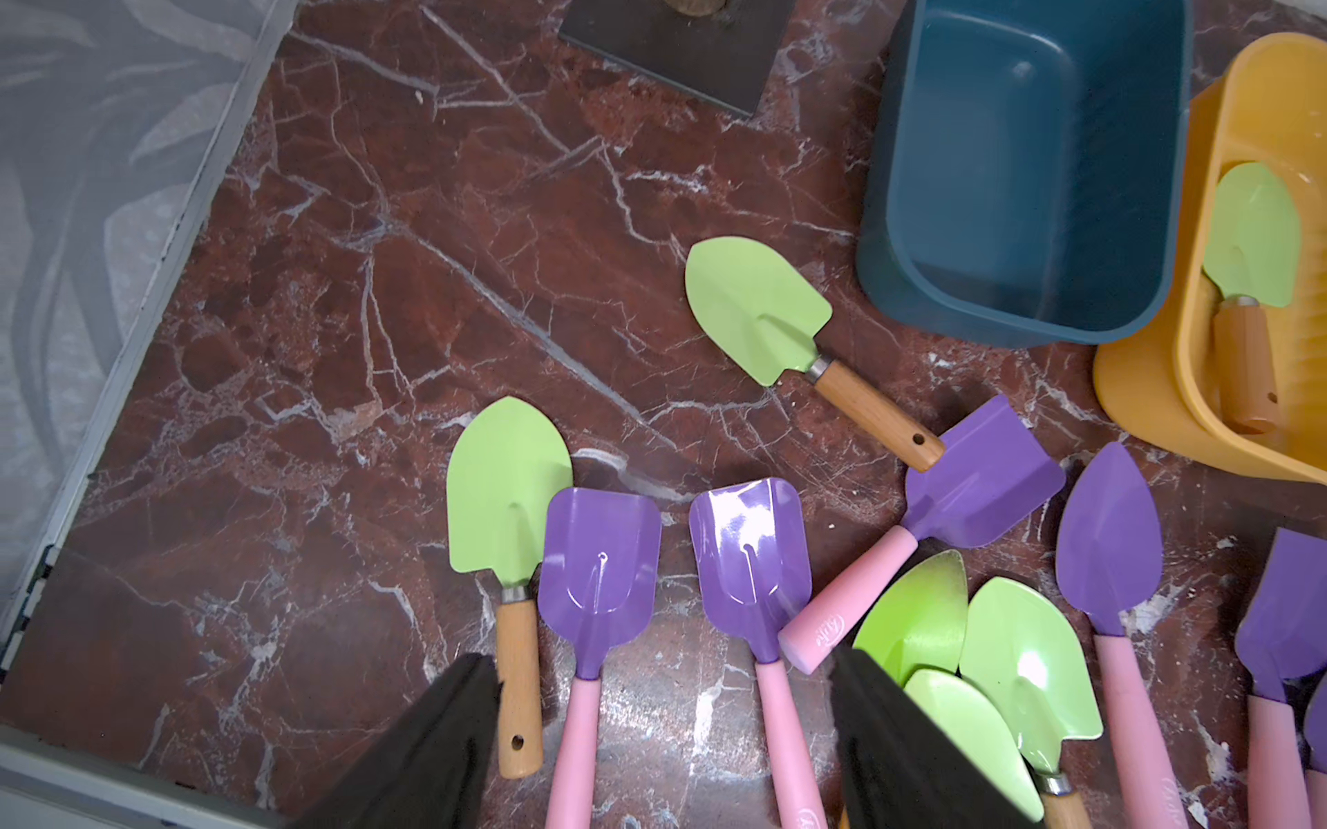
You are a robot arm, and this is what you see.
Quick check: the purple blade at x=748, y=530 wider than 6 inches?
Nope

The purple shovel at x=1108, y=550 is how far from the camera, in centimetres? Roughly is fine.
30 centimetres

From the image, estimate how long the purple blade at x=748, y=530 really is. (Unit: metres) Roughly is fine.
0.10 metres

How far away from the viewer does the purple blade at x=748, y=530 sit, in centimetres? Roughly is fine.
27 centimetres

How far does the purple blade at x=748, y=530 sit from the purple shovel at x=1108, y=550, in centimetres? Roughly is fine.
24 centimetres

